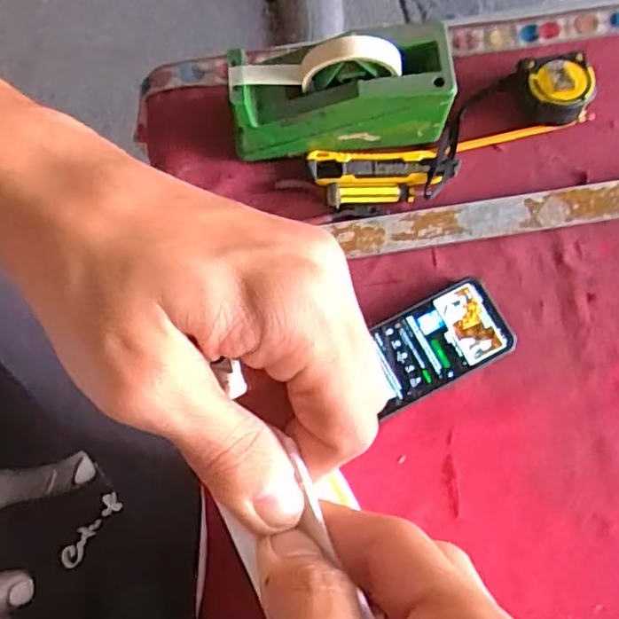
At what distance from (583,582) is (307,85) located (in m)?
0.487

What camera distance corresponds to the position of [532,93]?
0.603m

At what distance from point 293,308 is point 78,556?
0.698 feet

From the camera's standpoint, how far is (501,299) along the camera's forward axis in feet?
1.935

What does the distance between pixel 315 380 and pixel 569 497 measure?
45.9 centimetres

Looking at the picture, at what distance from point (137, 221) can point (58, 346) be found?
0.034 metres

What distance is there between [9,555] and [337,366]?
0.187 meters

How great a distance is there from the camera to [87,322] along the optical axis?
0.450ft

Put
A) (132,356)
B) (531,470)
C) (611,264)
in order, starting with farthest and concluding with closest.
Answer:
(611,264)
(531,470)
(132,356)

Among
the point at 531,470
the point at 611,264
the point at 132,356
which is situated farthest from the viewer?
the point at 611,264

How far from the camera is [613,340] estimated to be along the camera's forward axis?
585 millimetres

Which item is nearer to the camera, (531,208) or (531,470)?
(531,470)

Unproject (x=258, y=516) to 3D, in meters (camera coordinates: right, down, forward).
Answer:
(-0.013, 0.053, 0.156)

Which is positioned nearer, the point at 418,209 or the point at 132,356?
the point at 132,356

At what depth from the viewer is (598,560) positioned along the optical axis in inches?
20.62

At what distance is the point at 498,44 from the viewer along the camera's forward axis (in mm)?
652

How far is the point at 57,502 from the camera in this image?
0.260 metres

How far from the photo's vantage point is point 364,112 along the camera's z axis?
1.831 feet

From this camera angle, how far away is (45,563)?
0.893ft

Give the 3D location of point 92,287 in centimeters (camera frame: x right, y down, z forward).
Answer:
(-4.9, -0.5, 13.8)

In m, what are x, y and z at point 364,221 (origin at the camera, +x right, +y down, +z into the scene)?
(0.053, -0.086, 0.599)
